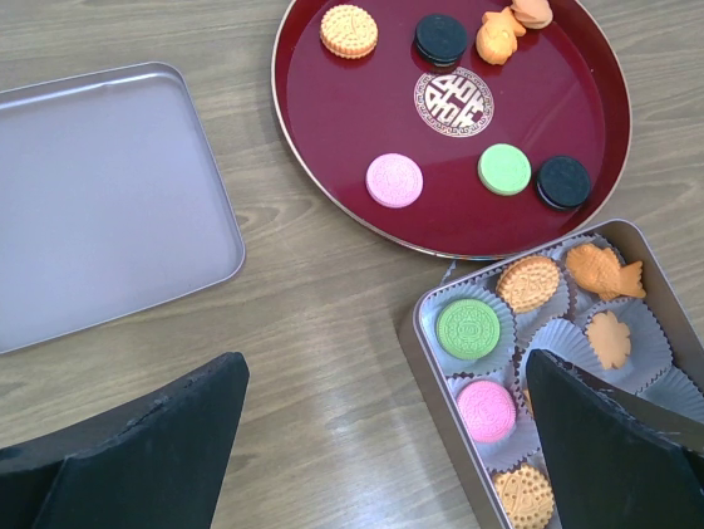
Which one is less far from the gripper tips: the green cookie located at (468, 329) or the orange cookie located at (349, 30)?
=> green cookie
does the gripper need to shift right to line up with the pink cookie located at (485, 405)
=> Yes.
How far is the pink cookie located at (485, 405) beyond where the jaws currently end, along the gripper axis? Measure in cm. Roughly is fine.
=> 8
